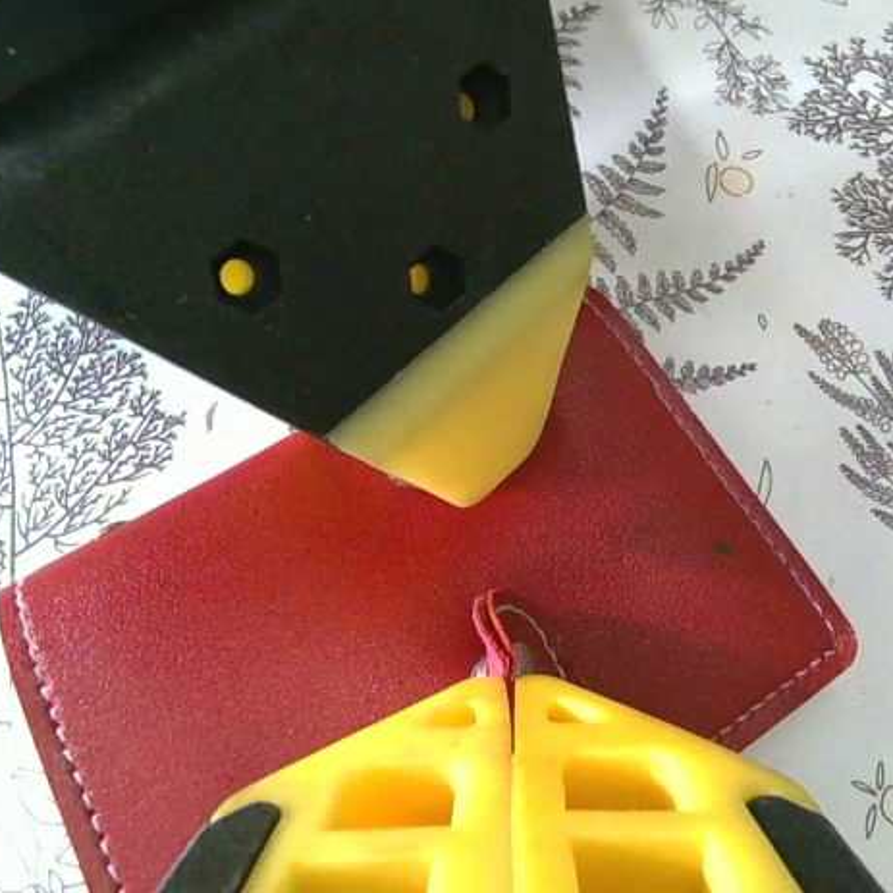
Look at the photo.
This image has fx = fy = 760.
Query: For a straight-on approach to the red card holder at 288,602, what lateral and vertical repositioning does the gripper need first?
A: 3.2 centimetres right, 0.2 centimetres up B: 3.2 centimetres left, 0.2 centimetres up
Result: B
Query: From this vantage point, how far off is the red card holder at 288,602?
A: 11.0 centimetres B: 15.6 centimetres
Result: A
